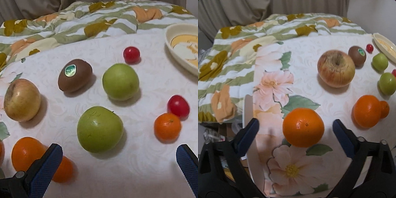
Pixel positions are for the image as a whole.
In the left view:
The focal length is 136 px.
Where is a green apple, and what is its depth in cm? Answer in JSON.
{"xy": [100, 130], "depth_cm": 13.7}
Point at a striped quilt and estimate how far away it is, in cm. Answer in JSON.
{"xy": [56, 27], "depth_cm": 72.1}
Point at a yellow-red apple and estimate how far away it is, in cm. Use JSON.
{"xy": [22, 100], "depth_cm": 16.2}
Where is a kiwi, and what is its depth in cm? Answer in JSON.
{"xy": [75, 74], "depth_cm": 19.5}
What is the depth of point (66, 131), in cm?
18.7
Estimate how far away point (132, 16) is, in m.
0.65
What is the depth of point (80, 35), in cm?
62.4
